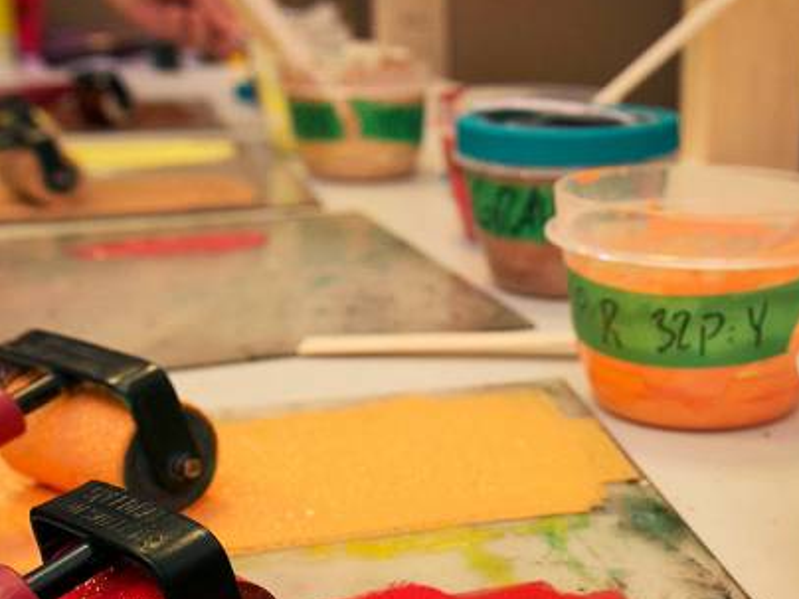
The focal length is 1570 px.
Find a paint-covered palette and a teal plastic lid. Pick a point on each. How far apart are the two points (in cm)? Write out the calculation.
Paint-covered palette: pixel (204, 289), depth ≈ 75.2 cm
Teal plastic lid: pixel (564, 133), depth ≈ 71.2 cm
Offset across the image ≈ 18.5 cm
Depth offset = 75.2 − 71.2 = 4.0 cm
Distance = √(offset across the image² + depth offset²) = √(18.5² + 4.0²) = 18.9 cm
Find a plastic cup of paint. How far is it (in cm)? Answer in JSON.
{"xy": [695, 287], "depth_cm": 57.1}
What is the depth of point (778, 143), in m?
0.912
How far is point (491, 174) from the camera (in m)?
0.734
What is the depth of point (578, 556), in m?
0.505
